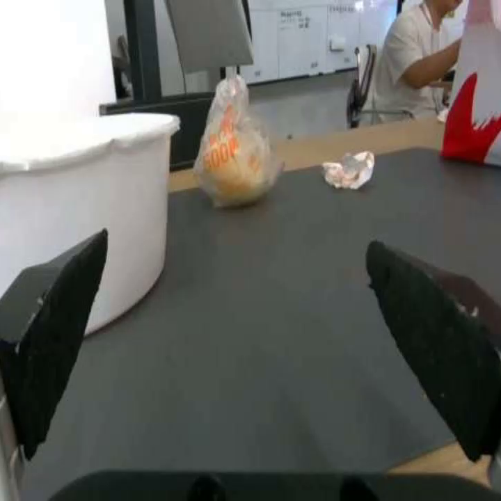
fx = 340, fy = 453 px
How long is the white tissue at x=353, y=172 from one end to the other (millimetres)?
57 mm
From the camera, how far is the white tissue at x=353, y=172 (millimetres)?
401 mm
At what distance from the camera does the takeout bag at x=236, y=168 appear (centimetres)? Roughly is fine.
35 cm
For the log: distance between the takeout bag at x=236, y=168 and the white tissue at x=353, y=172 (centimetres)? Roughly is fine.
15 cm
